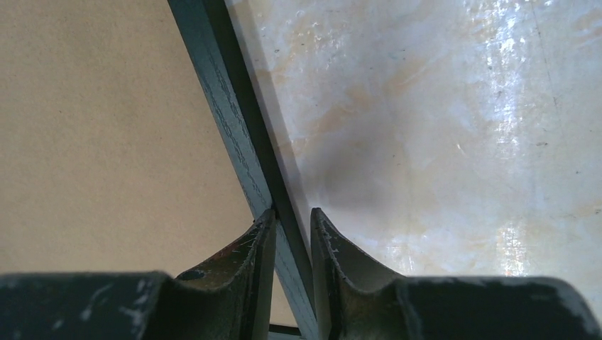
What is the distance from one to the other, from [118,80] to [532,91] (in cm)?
18.2

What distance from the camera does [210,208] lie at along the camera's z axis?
7.25 inches

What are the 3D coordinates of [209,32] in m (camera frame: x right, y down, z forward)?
(-0.036, -0.055, 0.120)

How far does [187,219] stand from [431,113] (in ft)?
0.507

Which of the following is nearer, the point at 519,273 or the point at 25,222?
the point at 519,273

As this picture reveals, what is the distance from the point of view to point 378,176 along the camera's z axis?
0.139 metres

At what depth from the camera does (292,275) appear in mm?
177

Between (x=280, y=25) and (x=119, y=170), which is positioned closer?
(x=280, y=25)

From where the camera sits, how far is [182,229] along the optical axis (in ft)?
0.664

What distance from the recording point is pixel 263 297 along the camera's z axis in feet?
0.347

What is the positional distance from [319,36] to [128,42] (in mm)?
92

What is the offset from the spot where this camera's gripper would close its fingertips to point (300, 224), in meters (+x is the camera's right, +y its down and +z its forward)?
(0.004, 0.008, 0.019)

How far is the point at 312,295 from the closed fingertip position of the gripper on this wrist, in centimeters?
6.5

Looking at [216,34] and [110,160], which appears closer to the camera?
[216,34]

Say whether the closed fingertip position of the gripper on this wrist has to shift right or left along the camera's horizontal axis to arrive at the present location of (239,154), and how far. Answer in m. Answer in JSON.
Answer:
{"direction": "left", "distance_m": 0.025}

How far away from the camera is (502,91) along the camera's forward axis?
0.107m

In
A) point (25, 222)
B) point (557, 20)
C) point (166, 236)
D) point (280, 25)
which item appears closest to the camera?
point (557, 20)

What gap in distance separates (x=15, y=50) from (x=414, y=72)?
208mm

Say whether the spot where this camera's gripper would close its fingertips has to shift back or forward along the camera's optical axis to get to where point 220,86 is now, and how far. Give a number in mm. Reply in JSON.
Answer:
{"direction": "back", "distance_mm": 19}

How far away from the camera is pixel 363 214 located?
0.152 metres

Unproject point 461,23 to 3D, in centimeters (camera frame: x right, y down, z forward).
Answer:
(5.3, -5.0, 10.1)

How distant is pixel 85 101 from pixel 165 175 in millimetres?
59

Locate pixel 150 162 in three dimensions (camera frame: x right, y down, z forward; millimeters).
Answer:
(-89, -6, 180)

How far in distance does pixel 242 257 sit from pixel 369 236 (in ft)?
0.292

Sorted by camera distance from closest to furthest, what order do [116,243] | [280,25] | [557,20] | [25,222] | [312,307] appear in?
[557,20], [280,25], [312,307], [116,243], [25,222]

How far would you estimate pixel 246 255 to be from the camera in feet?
0.289

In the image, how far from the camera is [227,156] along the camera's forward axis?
0.525ft
